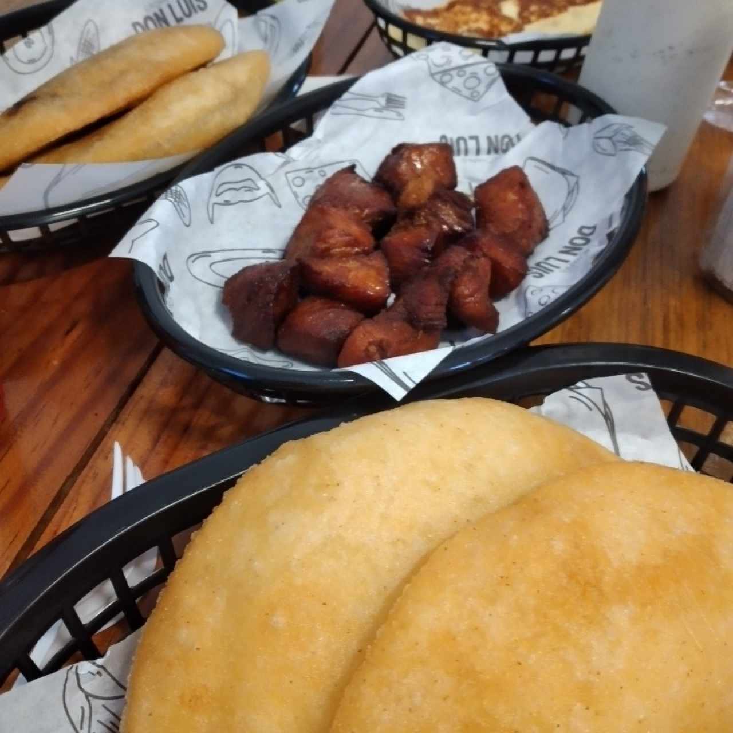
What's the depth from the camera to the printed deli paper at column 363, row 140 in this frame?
581 millimeters

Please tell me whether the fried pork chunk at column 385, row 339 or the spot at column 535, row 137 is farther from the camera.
the spot at column 535, row 137

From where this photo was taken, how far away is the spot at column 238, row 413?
476 millimeters

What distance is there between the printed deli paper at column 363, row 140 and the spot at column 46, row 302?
187 millimeters

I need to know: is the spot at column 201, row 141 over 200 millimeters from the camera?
yep

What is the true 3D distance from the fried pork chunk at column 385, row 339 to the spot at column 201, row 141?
161 millimeters

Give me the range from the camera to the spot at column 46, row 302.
522 millimeters

